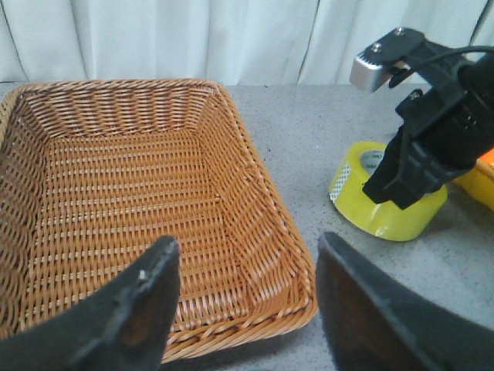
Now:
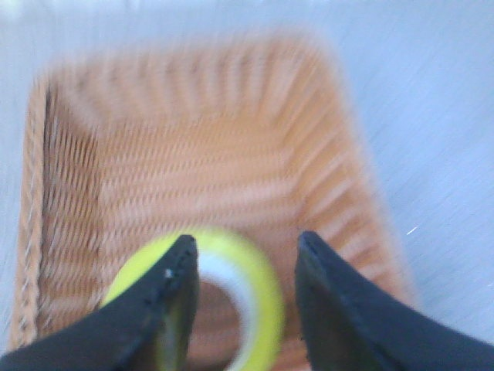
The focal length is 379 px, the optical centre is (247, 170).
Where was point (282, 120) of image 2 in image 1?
[199, 133]
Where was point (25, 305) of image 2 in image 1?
out of view
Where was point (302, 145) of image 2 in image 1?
[213, 141]
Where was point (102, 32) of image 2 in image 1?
hidden
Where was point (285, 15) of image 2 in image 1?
hidden
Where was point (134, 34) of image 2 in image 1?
hidden
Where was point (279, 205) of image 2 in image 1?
[196, 182]
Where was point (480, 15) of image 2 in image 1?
[347, 88]
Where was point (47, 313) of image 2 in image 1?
out of view
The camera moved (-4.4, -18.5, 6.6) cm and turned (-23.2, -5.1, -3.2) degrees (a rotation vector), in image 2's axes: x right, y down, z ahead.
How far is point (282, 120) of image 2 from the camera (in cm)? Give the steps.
Match in image 1: (199, 133)
Lens distortion: small
Corrected for the turn = (199, 133) rotated by (23.2, 5.1, 3.2) degrees = (236, -39)
Shift in y = -39 − 120 = -159 px
Pixels from centre = -39 − 170 = -209 px
Depth = (focal length × move down − pixels from centre × move ahead) / shift = (379 × (-18.5) − (-209) × 6.6) / (-159) = (-7011.5 − (-1379.4)) / (-159) = -5632.1 / (-159) = 35.4 cm
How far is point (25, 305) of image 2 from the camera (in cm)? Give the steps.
Match in image 1: out of view, so can't triangulate
Depth by eye ≈ 23.2 cm
